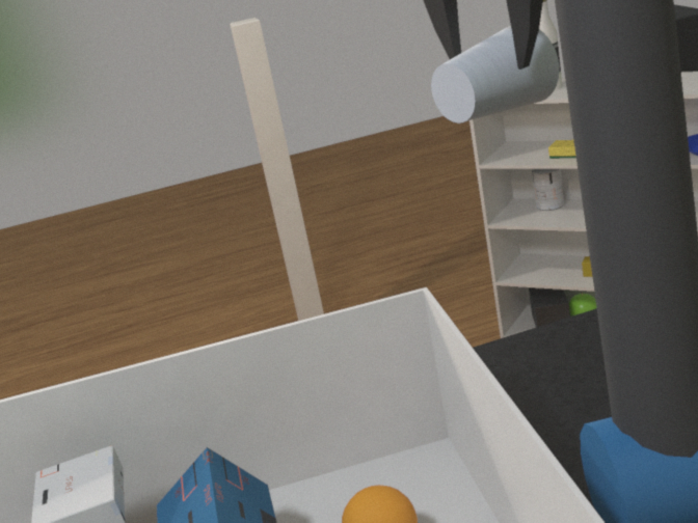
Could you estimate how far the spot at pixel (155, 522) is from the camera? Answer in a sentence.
The spot at pixel (155, 522) lies at roughly 97.0 centimetres from the camera.
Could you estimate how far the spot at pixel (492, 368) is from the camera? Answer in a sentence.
The spot at pixel (492, 368) lies at roughly 112.2 centimetres from the camera.
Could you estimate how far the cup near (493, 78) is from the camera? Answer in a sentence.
The cup near (493, 78) lies at roughly 94.8 centimetres from the camera.
